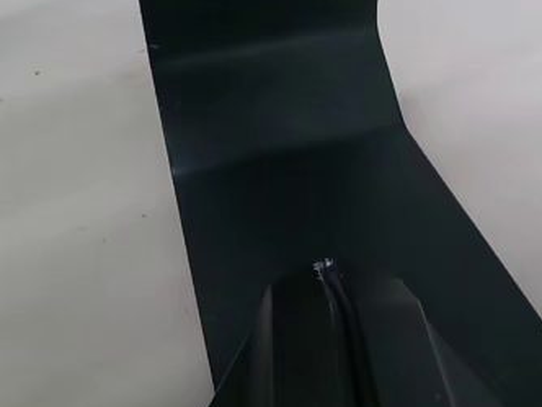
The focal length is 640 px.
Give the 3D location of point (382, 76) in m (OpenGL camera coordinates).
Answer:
(0.025, 0.028, -0.142)

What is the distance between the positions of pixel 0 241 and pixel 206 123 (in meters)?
0.047

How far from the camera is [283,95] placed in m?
0.136

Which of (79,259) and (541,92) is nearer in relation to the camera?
(79,259)

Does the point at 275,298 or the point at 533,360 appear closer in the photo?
the point at 275,298

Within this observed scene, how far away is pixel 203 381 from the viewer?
0.099 metres

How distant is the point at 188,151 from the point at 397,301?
0.215 ft

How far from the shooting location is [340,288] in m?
0.082

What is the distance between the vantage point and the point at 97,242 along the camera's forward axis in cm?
12.1

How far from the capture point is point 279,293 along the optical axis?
0.082 m

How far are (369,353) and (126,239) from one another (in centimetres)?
6.7

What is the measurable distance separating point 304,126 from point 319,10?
25 millimetres

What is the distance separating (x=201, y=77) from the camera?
0.136 meters

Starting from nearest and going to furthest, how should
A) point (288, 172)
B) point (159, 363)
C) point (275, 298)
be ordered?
point (275, 298), point (159, 363), point (288, 172)

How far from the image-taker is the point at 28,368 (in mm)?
103

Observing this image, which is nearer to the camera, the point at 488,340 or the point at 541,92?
the point at 488,340

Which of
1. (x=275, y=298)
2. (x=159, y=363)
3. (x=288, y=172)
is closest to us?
(x=275, y=298)

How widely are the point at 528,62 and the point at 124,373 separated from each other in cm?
12.3

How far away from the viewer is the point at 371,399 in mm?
63

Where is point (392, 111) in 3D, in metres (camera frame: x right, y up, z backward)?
(0.027, 0.020, -0.141)

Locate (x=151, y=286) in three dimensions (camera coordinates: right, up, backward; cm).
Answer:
(-2.1, -1.5, -11.3)

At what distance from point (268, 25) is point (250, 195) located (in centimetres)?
3.7

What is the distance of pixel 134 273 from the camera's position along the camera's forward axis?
0.378 feet
